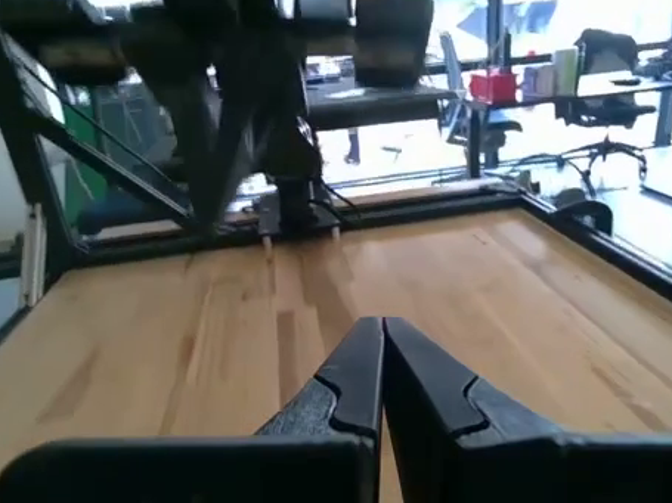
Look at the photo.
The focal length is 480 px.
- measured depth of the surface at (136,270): 0.70 meters
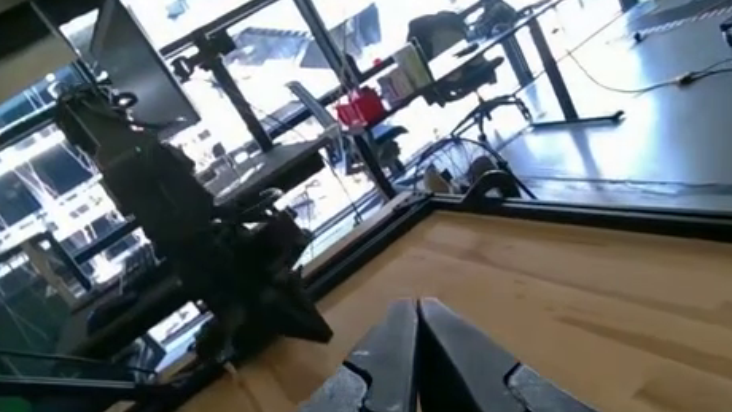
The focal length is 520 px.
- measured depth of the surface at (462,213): 0.81 meters
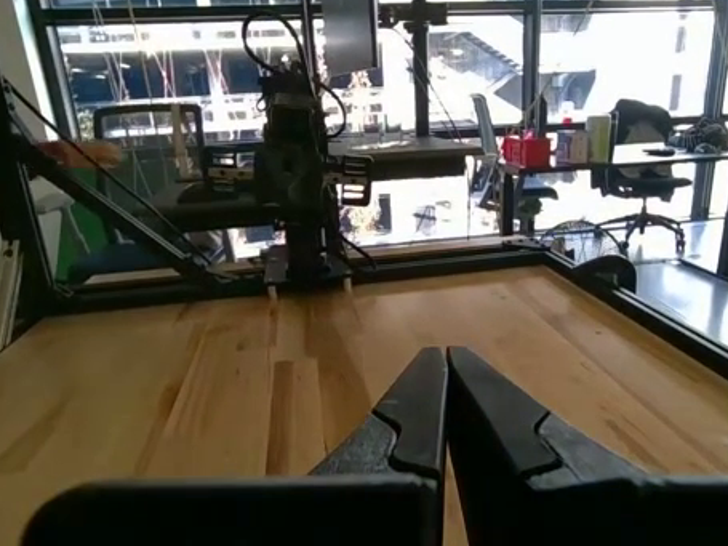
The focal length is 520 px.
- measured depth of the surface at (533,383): 0.47 meters
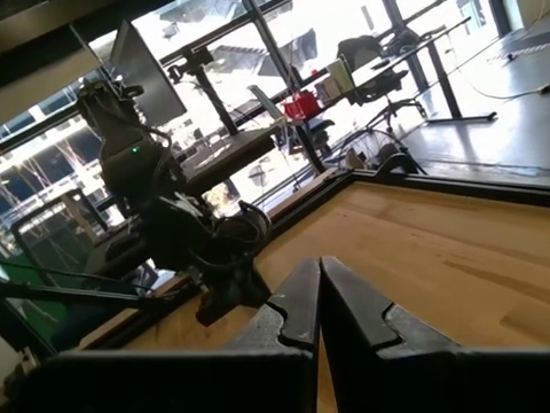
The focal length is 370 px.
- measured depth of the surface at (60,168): 3.08 meters
